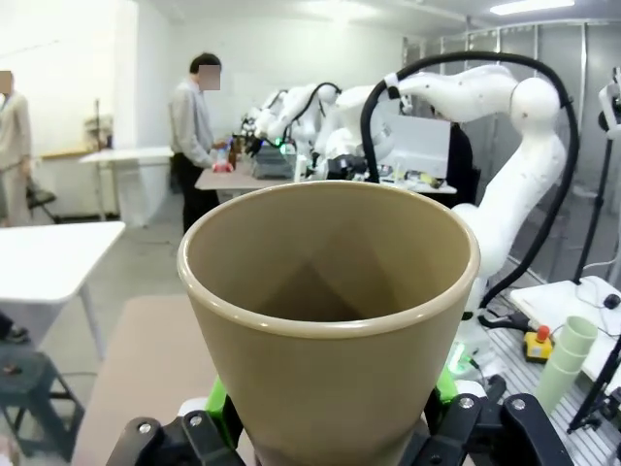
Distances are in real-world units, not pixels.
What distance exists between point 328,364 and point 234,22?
5220 millimetres

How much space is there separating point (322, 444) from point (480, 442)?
0.050 metres

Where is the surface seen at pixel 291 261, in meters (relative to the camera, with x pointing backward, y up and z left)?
(-0.129, -0.008, 0.006)

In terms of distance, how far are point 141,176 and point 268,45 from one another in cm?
262.6

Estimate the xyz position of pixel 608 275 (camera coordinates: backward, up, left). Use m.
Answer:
(-1.998, -0.277, -2.290)

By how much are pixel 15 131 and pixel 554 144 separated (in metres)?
3.346

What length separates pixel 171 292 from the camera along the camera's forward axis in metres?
2.450

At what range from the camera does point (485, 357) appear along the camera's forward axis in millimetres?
802

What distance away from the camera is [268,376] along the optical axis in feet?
0.228

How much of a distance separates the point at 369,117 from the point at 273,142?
1.479 m

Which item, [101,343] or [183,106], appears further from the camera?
[183,106]

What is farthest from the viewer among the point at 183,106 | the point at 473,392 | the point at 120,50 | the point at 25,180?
the point at 120,50

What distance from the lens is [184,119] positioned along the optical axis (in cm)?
207.2

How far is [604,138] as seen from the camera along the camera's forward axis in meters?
1.997

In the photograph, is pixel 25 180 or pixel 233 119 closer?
pixel 25 180

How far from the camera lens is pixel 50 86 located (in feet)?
11.101

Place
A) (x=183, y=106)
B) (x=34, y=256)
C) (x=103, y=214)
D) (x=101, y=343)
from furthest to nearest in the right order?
(x=103, y=214), (x=183, y=106), (x=101, y=343), (x=34, y=256)

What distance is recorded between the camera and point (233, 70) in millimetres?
4514

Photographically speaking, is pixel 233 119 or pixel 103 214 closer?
pixel 103 214

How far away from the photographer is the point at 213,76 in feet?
7.049

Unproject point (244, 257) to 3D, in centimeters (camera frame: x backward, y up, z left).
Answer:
(-11.5, -0.6, 2.2)

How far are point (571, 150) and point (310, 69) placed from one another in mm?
4783

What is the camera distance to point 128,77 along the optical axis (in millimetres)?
2876
